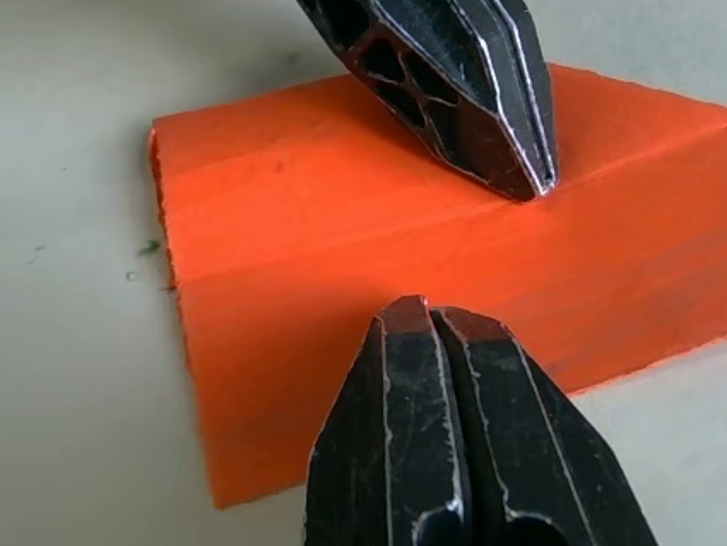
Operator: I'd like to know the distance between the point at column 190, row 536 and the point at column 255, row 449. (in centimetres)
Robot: 1.4 cm
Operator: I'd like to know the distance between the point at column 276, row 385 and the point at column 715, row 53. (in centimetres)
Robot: 11.1 cm
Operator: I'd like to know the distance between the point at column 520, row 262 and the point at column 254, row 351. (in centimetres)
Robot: 4.5 cm
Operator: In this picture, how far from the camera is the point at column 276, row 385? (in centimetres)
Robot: 10.1 cm
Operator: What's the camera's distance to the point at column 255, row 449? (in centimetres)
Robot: 9.7 cm
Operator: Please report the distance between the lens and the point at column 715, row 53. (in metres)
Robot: 0.133 m
